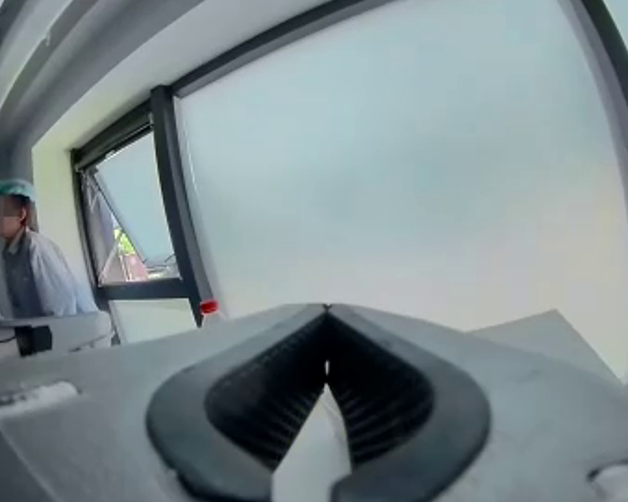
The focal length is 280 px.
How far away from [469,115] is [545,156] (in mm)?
283

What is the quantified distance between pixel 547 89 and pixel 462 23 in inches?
14.40

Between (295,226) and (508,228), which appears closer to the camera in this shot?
(508,228)

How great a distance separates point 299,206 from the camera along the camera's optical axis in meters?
1.01

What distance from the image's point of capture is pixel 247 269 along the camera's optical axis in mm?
1157

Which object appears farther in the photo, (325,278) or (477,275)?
(325,278)

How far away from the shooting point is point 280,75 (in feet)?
2.95

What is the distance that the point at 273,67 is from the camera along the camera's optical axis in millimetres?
901

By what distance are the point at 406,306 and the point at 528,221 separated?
493 millimetres

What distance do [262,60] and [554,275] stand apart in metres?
1.32

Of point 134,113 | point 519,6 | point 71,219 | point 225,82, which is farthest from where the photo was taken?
point 71,219

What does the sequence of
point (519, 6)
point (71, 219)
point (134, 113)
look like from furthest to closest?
1. point (71, 219)
2. point (134, 113)
3. point (519, 6)

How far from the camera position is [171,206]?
108.8 centimetres

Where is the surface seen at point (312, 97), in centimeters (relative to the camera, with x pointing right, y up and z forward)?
(-1.1, 53.7, 88.3)

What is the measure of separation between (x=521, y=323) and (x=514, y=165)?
50.6 centimetres

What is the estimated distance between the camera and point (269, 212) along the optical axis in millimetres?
1054

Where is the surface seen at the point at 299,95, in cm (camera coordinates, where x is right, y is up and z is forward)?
(-6.0, 55.3, 89.7)

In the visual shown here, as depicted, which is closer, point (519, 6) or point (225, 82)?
point (519, 6)

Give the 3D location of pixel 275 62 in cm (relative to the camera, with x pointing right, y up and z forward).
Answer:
(-16.1, 70.4, 89.2)

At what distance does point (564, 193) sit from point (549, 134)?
0.648 feet

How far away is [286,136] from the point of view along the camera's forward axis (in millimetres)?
954

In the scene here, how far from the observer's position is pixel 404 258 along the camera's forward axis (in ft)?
3.04

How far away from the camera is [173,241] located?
3.688ft
